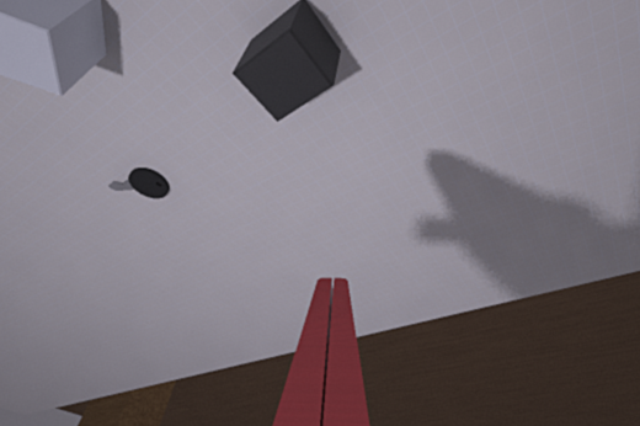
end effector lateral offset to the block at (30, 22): left: 12.8 cm
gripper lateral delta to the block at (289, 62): left: 2.3 cm
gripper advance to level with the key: 13.8 cm
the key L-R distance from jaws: left: 14.9 cm
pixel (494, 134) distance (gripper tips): 16.2 cm
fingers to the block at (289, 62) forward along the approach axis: 9.8 cm
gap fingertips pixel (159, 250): 27.6 cm
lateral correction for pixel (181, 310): left
